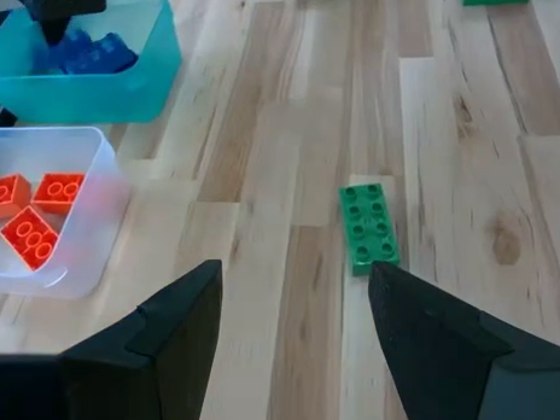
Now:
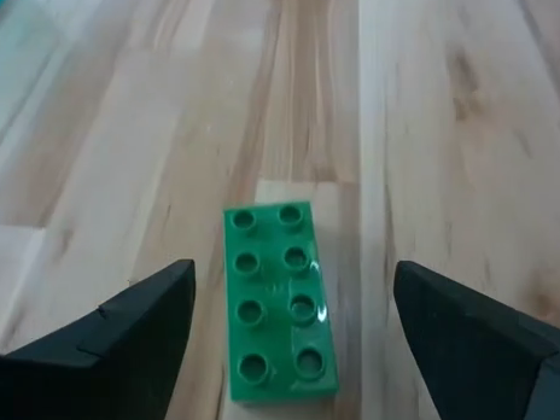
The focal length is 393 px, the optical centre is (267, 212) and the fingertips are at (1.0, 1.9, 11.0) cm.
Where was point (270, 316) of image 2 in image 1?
[367, 231]
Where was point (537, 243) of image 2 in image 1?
[498, 200]
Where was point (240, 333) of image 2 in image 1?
[354, 238]
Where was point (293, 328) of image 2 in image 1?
[378, 236]
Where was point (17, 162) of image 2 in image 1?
[213, 169]
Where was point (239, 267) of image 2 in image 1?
[350, 212]
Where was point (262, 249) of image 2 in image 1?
[360, 204]
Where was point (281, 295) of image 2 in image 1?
[371, 223]
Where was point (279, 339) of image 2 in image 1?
[372, 240]
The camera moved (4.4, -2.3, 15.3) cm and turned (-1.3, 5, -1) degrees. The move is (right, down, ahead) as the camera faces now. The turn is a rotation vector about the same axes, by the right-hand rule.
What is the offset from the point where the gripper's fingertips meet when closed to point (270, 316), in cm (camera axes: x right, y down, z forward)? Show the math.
Match in image 1: (367, 231)
Lens distortion: small
Corrected for the turn = (367, 231) rotated by (1.3, -5, 1) degrees = (331, 223)
Parallax in y = 223 − 316 = -93 px
Pixels from centre = 223 − 212 = 11 px
Depth = (focal length × move down − pixels from centre × move ahead) ÷ parallax = (393 × (-2.3) − 11 × 15.3) ÷ (-93) = (-903.9 − 168.3) ÷ (-93) = -1072.2 ÷ (-93) = 11.5 cm
Right of the camera = (x − centre x) × depth ÷ focal length = (270 − 267) × 11.5 ÷ 393 = 0.1 cm
Down from the camera = (y − centre y) × depth ÷ focal length = (316 − 212) × 11.5 ÷ 393 = 3.0 cm
Offset = (right, down, depth) − fingertips = (0.1, 3.0, 11.5) − (1.0, 1.9, 11.0) = (-0.9, 1.1, 0.5) cm
Would the fingertips close on that exact spot? maybe
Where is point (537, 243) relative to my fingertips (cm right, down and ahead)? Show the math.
Match in image 1: (498, 200)
Lens distortion: small
Corrected for the turn = (498, 200) rotated by (1.3, -5, 1) degrees = (454, 195)
Parallax in x = 454 − 537 = -83 px
Pixels from centre = 454 − 267 = 187 px
Depth = (focal length × move right − pixels from centre × move ahead) ÷ parallax = (393 × 4.4 − 187 × 15.3) ÷ (-83) = (1729.2 − 2861.1) ÷ (-83) = -1131.9 ÷ (-83) = 13.6 cm
Right of the camera ≈ 9.5 cm
Down from the camera ≈ 1.1 cm
Offset = (right, down, depth) − fingertips = (9.5, 1.1, 13.6) − (1.0, 1.9, 11.0) = (8.5, -0.8, 2.6) cm
Would the fingertips close on that exact spot? no
